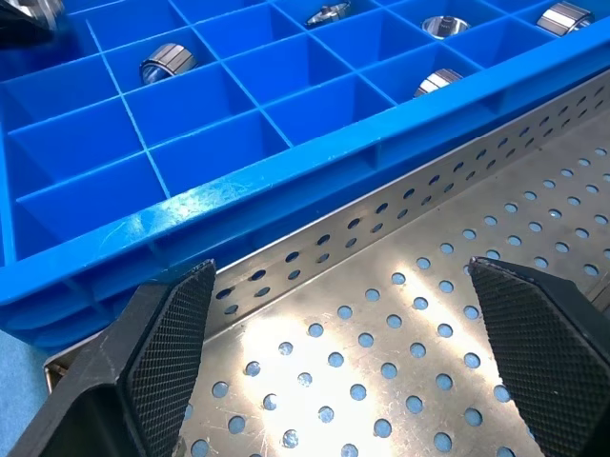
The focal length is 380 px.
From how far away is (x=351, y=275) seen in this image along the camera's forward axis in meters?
0.187

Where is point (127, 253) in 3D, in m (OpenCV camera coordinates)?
(-0.061, 0.010, 0.136)

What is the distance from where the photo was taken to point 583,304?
70 mm

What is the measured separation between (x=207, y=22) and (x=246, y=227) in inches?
6.94

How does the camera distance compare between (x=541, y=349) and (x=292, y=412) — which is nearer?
(x=541, y=349)

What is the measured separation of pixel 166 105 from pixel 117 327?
180 mm

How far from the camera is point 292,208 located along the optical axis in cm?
15.9

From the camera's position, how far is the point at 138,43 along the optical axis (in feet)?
0.778

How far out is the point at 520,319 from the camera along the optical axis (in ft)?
0.262

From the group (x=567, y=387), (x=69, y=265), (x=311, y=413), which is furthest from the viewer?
(x=311, y=413)

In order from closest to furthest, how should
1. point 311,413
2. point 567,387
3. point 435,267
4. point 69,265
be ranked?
point 567,387 → point 69,265 → point 311,413 → point 435,267

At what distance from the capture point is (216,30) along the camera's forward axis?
25.9cm

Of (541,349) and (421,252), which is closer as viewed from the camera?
(541,349)

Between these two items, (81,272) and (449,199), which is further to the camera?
(449,199)

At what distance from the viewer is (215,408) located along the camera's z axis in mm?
154

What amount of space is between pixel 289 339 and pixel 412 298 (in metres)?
0.062

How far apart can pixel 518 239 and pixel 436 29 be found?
0.531ft

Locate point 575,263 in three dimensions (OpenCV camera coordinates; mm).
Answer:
(145, 19, 192)

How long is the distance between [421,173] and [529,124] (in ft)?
0.256

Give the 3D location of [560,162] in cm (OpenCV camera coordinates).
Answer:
(16.3, -3.9, 22.9)

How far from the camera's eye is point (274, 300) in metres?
0.180

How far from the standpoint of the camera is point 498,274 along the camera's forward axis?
8.9 cm
